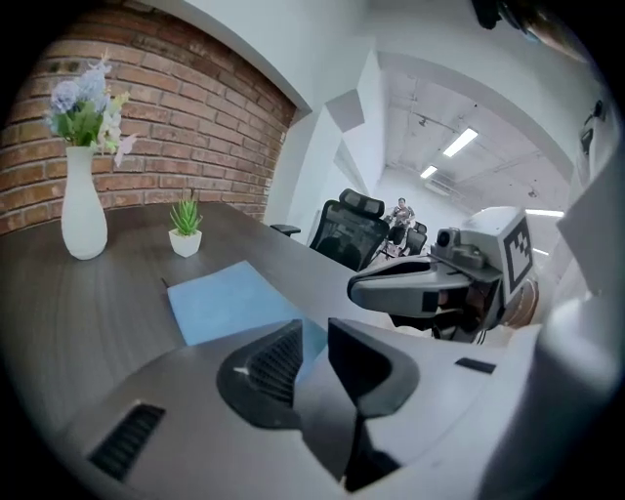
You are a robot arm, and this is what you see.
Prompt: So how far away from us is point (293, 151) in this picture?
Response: ~84.2 cm

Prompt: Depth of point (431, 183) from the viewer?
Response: ~404.0 cm

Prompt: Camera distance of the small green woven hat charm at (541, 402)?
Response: Not found

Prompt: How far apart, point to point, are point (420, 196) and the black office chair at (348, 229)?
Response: ~500.7 cm

